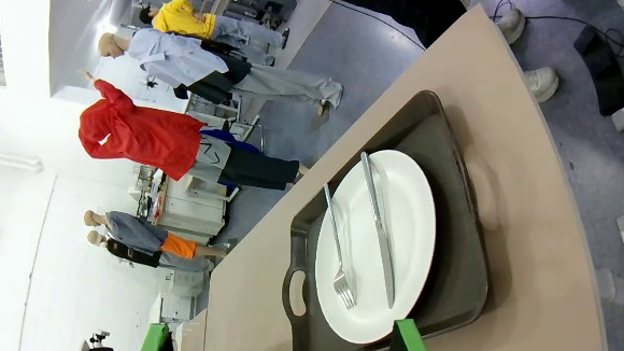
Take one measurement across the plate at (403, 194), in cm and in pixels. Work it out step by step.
Real size ≈ 25.4 cm
Edges: (354, 342), (396, 151)
Apparent size = √((396 - 354)² + (342 - 151)²) = 196 px
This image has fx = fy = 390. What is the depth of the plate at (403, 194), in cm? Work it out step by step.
Depth = focal length × real size / apparent size = 390 × 25.4 / 196 = 50.5 cm
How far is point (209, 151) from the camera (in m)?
2.648
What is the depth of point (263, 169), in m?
2.783
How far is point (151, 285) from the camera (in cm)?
529.1
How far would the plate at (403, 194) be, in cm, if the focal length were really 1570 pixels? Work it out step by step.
Depth = focal length × real size / apparent size = 1570 × 25.4 / 196 = 203.5 cm
